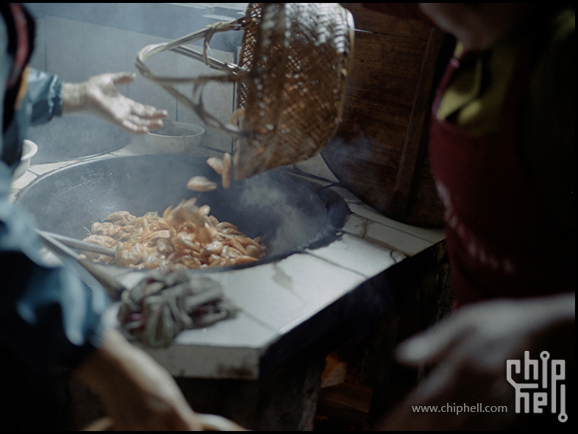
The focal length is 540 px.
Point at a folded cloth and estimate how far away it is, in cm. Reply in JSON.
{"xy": [171, 307], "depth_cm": 83.9}
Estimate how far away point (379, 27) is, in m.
1.189
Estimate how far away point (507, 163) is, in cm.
70.1
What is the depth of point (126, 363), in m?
0.662
